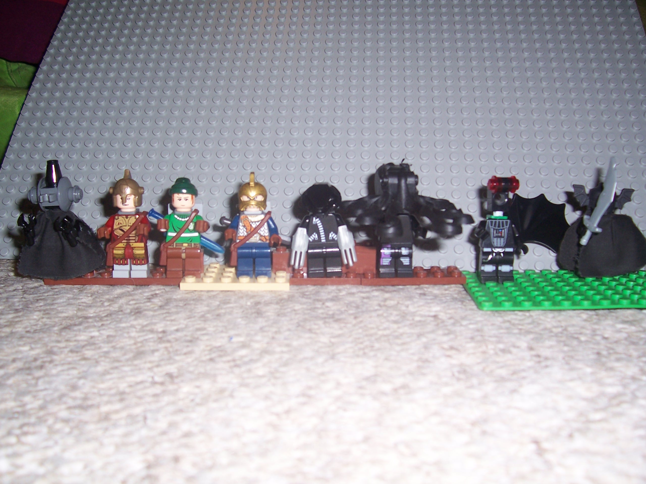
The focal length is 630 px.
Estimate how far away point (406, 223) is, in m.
0.266
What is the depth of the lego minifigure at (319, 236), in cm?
28.6
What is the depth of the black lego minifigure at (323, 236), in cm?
28.6
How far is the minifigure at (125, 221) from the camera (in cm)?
28.2
